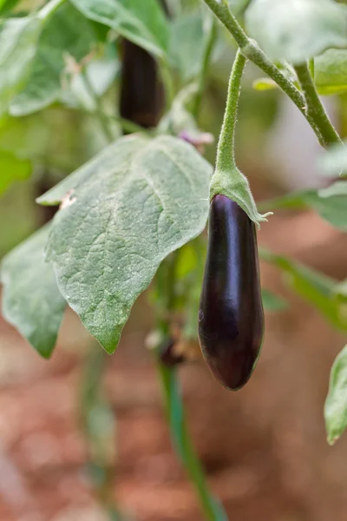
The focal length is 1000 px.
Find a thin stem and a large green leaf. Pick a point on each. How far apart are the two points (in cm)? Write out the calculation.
Thin stem: at (230, 117), depth ≈ 66.1 cm
Large green leaf: at (126, 226), depth ≈ 71.4 cm
Gap in the image plane ≈ 10.0 cm
Depth gap = 71.4 − 66.1 = 5.3 cm
Total distance = √(gap in the image plane² + depth gap²) = √(10.0² + 5.3²) = 11.3 cm
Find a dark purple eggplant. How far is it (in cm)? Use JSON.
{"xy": [230, 295], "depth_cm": 64.1}
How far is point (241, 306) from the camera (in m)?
0.641
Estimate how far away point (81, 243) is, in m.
0.725
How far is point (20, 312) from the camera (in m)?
0.867
